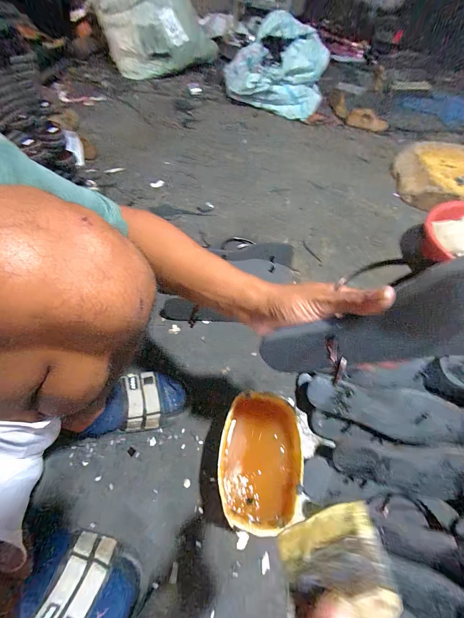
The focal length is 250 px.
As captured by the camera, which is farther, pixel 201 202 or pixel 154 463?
pixel 201 202

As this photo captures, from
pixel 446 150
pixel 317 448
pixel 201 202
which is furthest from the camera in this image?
pixel 446 150

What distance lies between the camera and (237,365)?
56.7 cm

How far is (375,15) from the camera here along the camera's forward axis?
5.100ft

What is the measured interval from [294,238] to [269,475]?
0.679 meters

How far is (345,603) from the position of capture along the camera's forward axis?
0.470ft

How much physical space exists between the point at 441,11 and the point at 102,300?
2518mm

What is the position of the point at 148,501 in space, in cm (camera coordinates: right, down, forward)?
(-14.4, 33.4, 42.9)

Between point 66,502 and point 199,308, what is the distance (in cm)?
43.6

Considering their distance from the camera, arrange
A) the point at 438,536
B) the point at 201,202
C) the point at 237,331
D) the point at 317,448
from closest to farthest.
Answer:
1. the point at 438,536
2. the point at 317,448
3. the point at 237,331
4. the point at 201,202

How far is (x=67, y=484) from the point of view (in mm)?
433

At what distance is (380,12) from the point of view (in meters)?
1.534

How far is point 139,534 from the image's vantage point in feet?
1.320

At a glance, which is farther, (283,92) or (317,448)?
(283,92)

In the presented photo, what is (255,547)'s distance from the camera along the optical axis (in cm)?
39.9

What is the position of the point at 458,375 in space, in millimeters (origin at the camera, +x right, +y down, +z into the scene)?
(416, 122, 448)

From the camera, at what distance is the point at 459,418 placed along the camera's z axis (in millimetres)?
431

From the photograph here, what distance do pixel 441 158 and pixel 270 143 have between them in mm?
731

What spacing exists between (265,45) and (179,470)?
1701mm

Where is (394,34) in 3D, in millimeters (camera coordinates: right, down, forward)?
(1077, -1825, 1610)

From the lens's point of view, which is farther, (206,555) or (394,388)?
(394,388)

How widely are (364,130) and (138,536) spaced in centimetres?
178.0

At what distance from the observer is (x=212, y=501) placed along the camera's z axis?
43.1 cm
